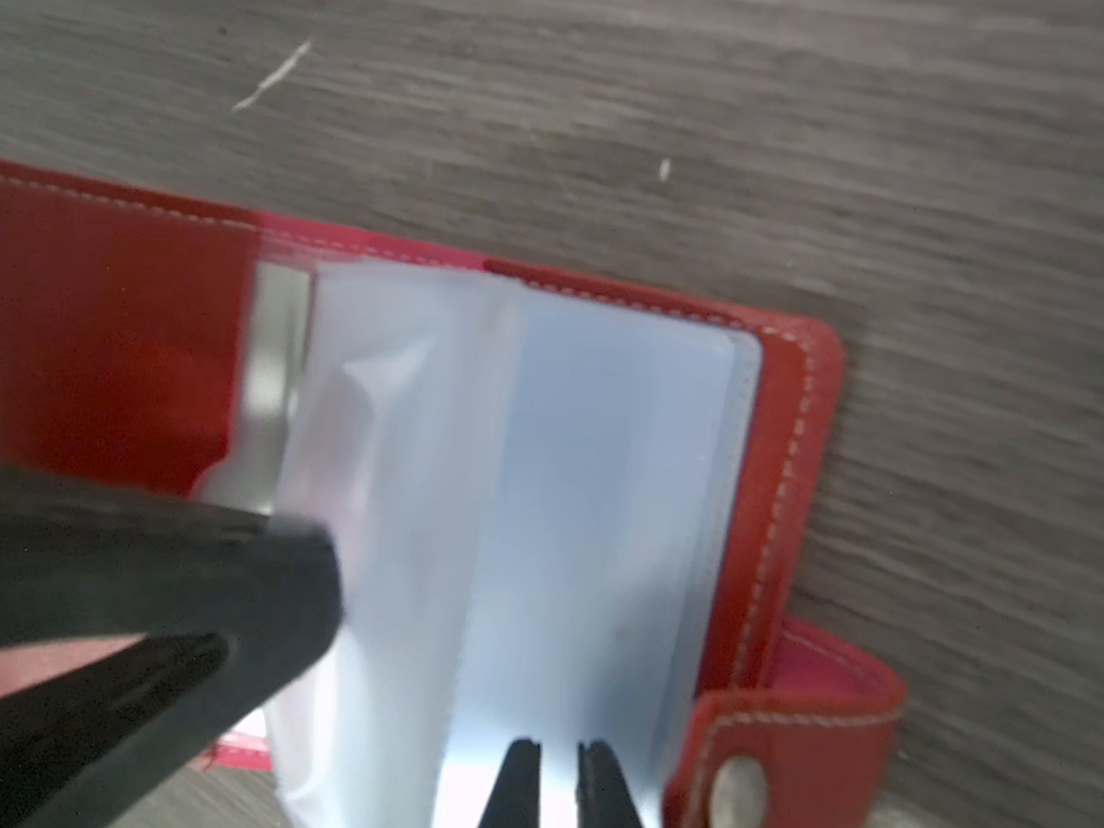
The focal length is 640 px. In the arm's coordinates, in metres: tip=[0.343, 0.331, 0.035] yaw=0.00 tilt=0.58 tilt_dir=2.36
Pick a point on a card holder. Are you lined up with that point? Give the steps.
Card holder: at (82, 326)
Spot straight below the gripper: (624, 714)
Error right in the image ≈ -0.070 m
Error up in the image ≈ 0.061 m
Image right, in the arm's axes = (cos(yaw), sin(yaw)) = (cos(0.00), sin(0.00)) = (1.000, 0.000)
Image up, in the arm's axes = (-sin(yaw), cos(yaw)) = (0.000, 1.000)
Move = error right × image right + error up × image up = -0.070 × (1.000, 0.000) + 0.061 × (0.000, 1.000) = (-0.070, 0.061) m
Target = tip + move = (0.343, 0.331) + (-0.070, 0.061) = (0.273, 0.392) m
Distance to move = √((-0.070)² + 0.061²) = 0.093 m
Lined up (within 0.02 m)? 0.093 ≥ 0.02, so no
